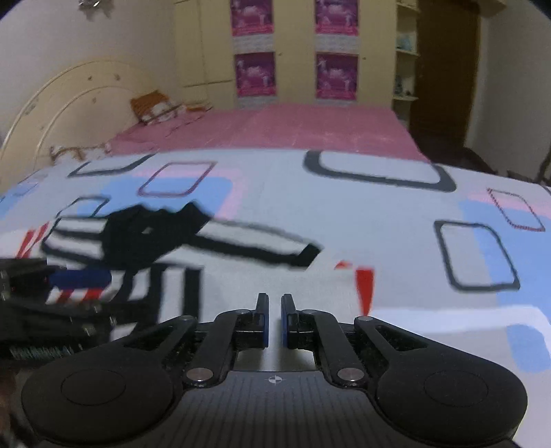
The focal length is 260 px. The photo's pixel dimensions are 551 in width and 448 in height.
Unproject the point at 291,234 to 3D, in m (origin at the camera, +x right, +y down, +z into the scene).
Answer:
(0.016, -0.004, 0.258)

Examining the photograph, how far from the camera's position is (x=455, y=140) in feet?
7.864

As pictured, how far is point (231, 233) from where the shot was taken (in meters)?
0.256

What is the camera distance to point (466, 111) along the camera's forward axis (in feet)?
6.982

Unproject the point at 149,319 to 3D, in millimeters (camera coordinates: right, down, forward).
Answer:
(-101, 64, 180)

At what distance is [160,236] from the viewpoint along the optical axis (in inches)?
10.33

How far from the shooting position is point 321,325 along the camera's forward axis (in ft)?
0.283

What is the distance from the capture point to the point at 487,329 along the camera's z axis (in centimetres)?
15.4

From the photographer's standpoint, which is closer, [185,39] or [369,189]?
[369,189]

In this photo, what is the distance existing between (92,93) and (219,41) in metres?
1.323

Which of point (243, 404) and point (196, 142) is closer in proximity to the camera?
point (243, 404)

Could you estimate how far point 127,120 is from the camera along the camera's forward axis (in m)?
1.516

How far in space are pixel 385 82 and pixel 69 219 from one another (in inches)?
97.60

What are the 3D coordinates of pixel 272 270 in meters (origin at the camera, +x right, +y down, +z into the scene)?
(-0.003, 0.027, 0.215)

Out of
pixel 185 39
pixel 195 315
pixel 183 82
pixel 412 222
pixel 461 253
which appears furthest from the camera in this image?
pixel 183 82

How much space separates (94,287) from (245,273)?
14.4 centimetres

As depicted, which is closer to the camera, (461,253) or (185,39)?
(461,253)

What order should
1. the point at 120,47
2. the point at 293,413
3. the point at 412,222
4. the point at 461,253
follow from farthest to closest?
the point at 120,47
the point at 412,222
the point at 461,253
the point at 293,413

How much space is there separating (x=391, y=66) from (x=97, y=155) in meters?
2.375

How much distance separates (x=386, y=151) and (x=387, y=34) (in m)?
1.590

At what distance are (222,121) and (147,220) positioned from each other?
5.079ft

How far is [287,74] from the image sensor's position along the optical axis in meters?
2.002

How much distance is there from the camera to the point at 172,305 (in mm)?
189
